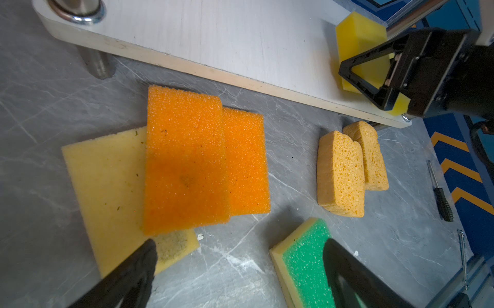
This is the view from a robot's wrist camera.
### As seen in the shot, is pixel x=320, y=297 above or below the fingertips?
below

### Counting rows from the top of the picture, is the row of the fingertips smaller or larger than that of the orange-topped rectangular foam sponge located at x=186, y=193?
larger

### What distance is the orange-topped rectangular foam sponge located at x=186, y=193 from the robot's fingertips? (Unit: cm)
about 6.8 centimetres

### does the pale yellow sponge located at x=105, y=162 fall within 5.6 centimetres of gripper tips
no

